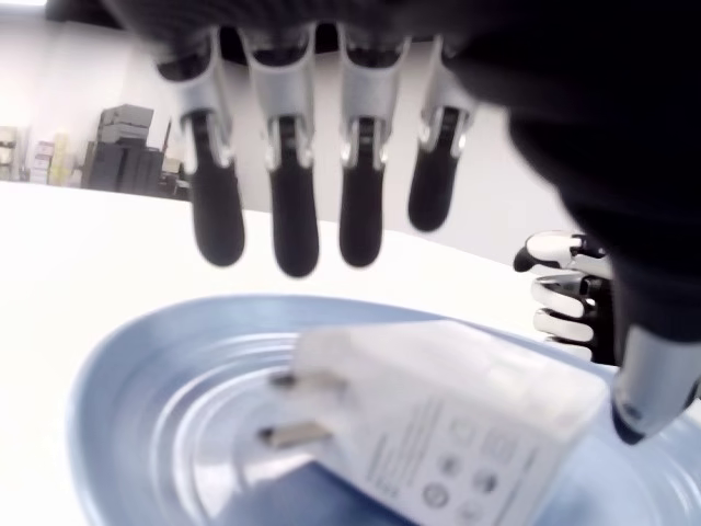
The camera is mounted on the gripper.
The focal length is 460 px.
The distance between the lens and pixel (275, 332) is 141 millimetres.
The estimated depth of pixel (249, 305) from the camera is 139 millimetres.
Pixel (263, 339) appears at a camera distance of 138 millimetres.
